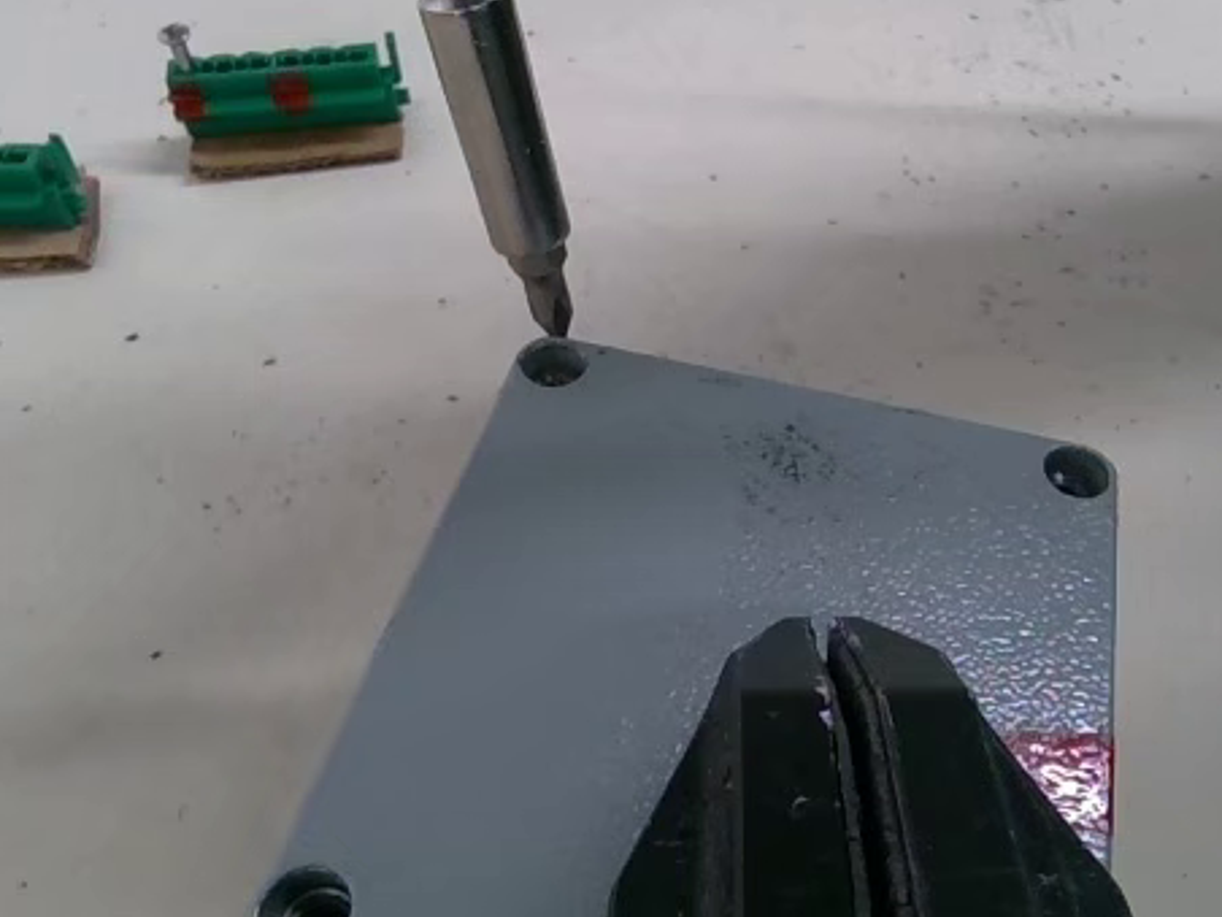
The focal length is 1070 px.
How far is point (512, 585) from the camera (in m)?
0.109
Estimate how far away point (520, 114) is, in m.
0.103
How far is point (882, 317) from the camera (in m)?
0.212
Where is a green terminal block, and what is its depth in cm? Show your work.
Pixel: (296, 85)
Opposite edges: (168, 82), (398, 82)
Size in the image = 398 - 168 = 230 px
True size ≈ 4.5 cm
Depth = focal length × true size / size in the image = 1070 × 4.5 / 230 = 20.9 cm
